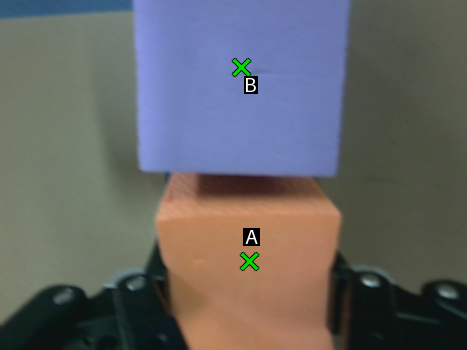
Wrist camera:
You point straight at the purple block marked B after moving 0.3 centimeters left and 7.3 centimeters up.
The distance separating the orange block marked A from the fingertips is 3.9 centimeters.
